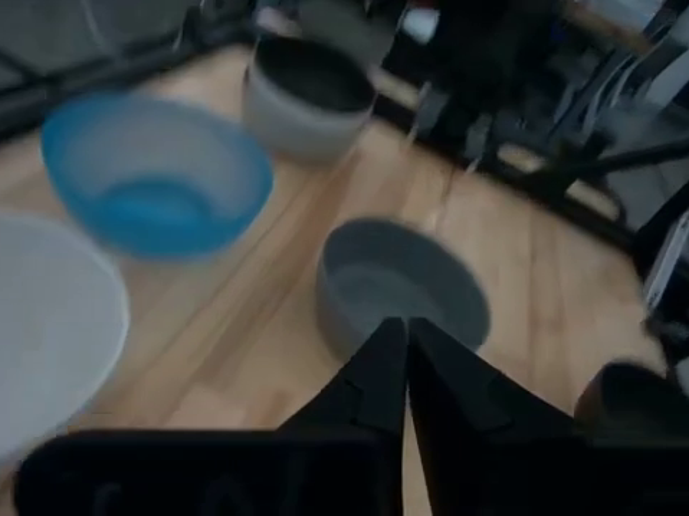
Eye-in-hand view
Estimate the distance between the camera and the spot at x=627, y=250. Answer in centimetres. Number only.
72.8
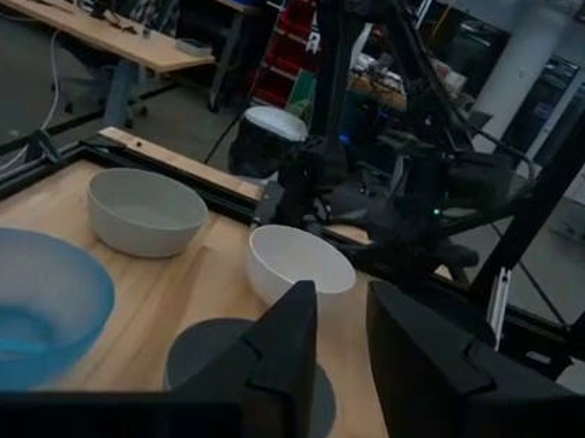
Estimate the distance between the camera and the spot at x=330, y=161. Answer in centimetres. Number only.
73.5
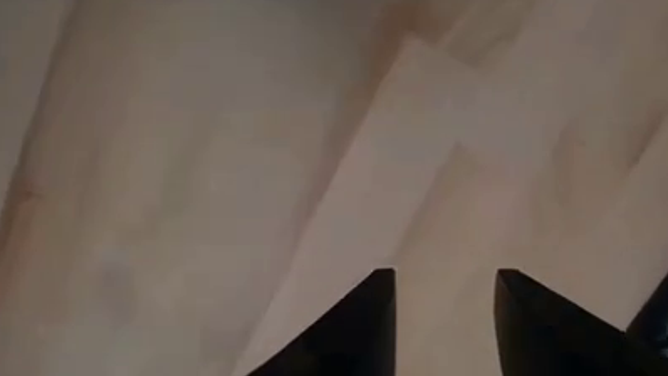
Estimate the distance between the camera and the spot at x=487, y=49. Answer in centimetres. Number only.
25.4
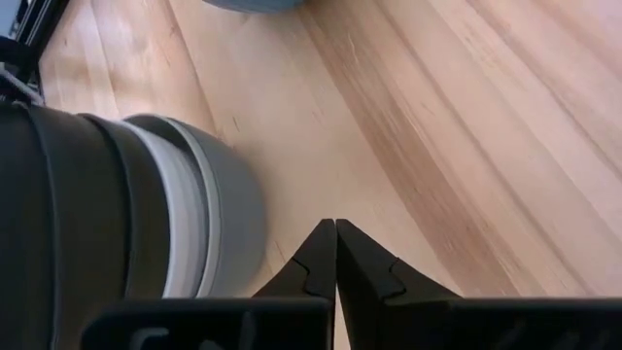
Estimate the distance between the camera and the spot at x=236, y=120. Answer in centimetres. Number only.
27.4
